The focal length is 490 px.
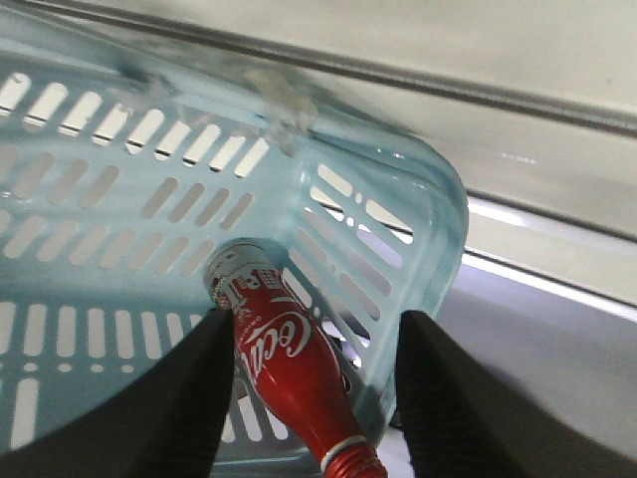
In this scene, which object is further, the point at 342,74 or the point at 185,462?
the point at 342,74

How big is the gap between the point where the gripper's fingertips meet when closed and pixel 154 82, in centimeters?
11.2

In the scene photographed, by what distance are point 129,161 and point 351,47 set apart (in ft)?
0.49

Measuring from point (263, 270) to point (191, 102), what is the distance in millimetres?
145

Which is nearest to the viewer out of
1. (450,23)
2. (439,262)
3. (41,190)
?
(450,23)

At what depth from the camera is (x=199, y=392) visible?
8.9 centimetres

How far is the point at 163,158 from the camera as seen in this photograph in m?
0.29

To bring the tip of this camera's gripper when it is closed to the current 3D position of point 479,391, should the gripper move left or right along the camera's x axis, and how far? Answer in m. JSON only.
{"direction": "right", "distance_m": 0.027}

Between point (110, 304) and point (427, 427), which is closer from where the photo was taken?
point (427, 427)

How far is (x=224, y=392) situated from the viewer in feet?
0.35

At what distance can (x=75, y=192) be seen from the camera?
0.29 m

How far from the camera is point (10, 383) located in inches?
10.81

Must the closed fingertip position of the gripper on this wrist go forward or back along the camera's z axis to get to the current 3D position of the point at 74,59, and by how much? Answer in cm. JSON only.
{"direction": "forward", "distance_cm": 4.5}

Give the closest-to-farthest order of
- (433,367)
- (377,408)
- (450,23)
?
(433,367), (450,23), (377,408)

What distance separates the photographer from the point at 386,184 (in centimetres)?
24.9

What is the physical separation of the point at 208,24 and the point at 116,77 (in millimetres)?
85

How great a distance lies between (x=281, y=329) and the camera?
0.27 m

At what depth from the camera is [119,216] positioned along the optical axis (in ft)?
1.02

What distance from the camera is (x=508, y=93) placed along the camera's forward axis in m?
0.19

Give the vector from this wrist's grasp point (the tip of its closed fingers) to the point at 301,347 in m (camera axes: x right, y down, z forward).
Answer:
(-0.009, 0.036, 0.140)

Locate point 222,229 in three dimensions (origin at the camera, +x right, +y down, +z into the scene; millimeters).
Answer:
(-68, 5, 351)

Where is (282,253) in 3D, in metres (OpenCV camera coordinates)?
(-0.027, 0.025, 0.384)

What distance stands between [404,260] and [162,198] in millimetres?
164

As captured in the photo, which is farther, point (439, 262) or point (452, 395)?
point (439, 262)

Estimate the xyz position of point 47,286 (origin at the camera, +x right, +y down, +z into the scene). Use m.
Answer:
(-0.178, 0.042, 0.326)

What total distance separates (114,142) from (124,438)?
23.2 cm

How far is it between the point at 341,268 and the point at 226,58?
0.486ft
